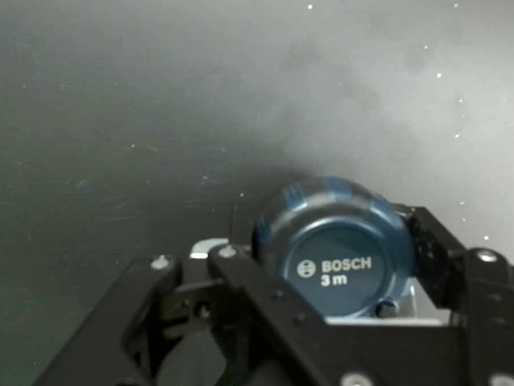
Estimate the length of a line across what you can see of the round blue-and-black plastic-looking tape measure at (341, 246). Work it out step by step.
Real span ≈ 5.7 cm
Edge pixels: (280, 194), (400, 297)
Span in the image = sqrt((400 - 280)^2 + (297 - 194)^2) = 158 px
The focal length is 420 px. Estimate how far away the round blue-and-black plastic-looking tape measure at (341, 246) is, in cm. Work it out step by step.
Depth = focal length * real span / span in the image = 420 * 5.7 / 158 = 15.2 cm
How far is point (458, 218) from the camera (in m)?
0.201
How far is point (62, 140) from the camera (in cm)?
19.0
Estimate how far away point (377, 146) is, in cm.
19.3
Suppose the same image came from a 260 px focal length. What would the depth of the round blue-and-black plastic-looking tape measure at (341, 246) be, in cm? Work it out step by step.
Depth = focal length * real span / span in the image = 260 * 5.7 / 158 = 9.4 cm
